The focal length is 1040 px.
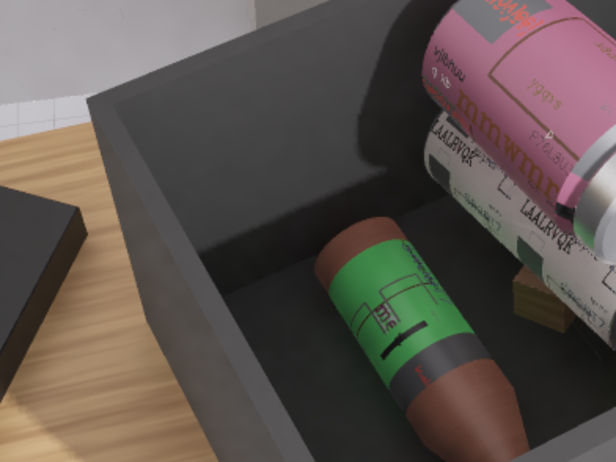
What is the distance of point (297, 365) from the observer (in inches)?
20.07

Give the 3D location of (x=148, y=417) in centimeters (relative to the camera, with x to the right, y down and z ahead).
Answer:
(-7.7, 9.0, 49.7)

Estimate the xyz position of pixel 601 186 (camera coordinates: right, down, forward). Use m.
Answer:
(0.097, -0.015, 0.355)

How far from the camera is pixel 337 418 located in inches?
19.45

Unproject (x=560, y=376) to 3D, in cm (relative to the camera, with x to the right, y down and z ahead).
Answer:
(12.0, 7.0, 50.7)

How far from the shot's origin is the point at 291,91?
0.433 metres

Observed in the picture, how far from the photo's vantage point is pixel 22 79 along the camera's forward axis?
189.8 cm

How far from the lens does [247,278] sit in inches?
20.88

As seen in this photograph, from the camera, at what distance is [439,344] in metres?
0.463

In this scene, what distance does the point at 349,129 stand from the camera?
0.475m

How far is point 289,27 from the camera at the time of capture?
15.99 inches

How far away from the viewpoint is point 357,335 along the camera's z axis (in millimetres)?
491
